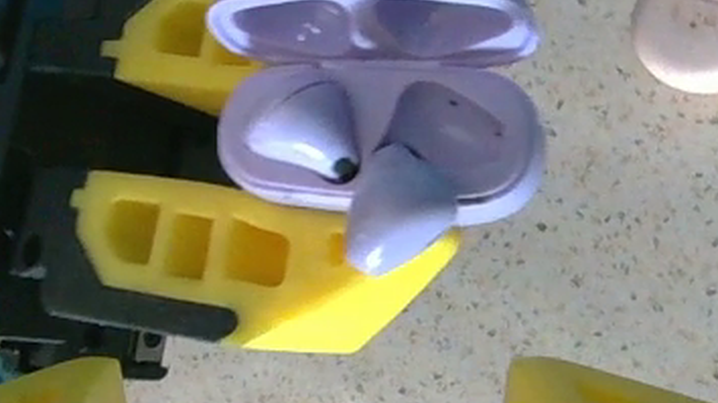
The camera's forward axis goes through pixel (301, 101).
Give the earbud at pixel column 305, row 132's coordinates in the camera frame, in mm, with axes x right, y up, z backward. -> (1, -4, -113)
